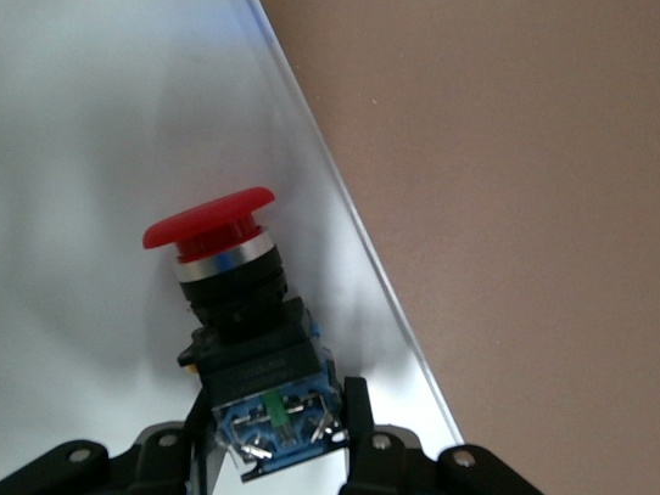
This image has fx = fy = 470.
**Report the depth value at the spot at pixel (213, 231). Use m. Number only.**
0.135

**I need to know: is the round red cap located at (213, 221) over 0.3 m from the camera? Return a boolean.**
False

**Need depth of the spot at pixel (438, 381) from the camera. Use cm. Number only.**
21.4

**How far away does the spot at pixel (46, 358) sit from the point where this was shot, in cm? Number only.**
16.7

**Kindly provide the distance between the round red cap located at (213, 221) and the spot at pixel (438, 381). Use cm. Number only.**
13.5

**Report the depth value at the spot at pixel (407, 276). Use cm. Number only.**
21.0

